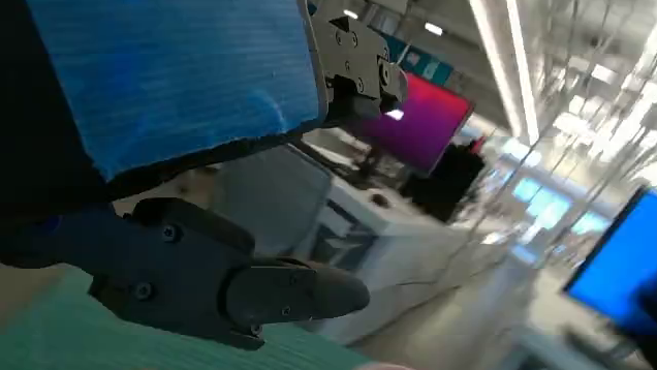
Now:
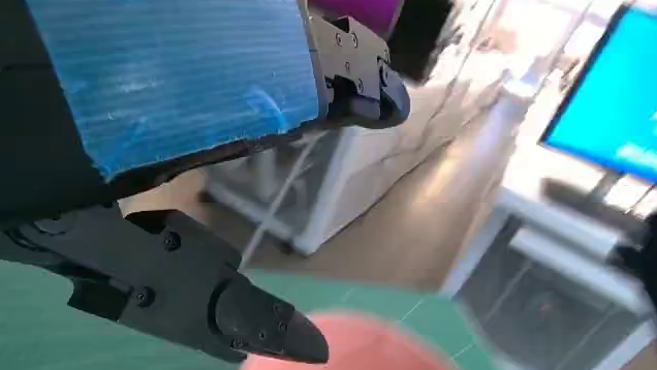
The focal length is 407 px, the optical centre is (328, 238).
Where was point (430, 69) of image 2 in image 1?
[457, 213]
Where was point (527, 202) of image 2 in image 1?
[548, 345]
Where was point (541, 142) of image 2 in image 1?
[563, 291]
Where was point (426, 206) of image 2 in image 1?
[430, 341]
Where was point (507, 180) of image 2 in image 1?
[529, 320]
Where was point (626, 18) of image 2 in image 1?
[644, 199]
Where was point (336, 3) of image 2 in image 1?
[388, 141]
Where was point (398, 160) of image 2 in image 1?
[411, 290]
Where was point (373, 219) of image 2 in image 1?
[378, 342]
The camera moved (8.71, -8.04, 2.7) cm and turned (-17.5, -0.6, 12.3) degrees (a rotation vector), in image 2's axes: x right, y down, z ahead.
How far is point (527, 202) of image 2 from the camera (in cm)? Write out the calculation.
In image 1: (548, 345)
Lens distortion: small
With the camera's turn undone = (548, 345) rotated by (17.5, 0.6, -12.3) degrees = (555, 171)
Parallax in y = 171 − 202 = -31 px
Pixels from centre = 171 − 238 = -67 px
Depth = (focal length × move down − pixels from centre × move ahead) ÷ parallax = (407 × (-8.04) − (-67) × 2.7) ÷ (-31) = (-3272.28 − (-180.9)) ÷ (-31) = -3091.38 ÷ (-31) = 99.7 cm
